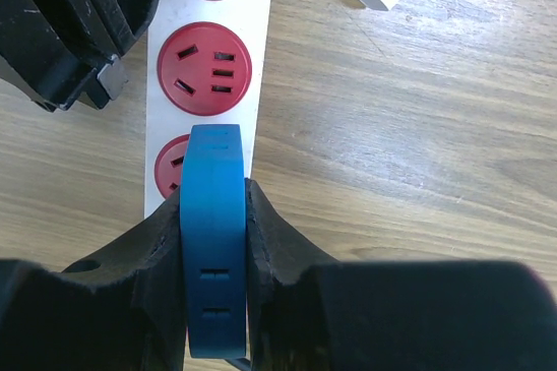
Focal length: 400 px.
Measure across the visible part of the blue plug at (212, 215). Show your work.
True span ≈ 7.2 cm
Edge pixels: (212, 124), (212, 358)
Apparent span = 358 − 124 = 234 px
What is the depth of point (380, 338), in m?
0.031
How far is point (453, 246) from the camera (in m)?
0.213
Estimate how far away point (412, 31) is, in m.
0.177
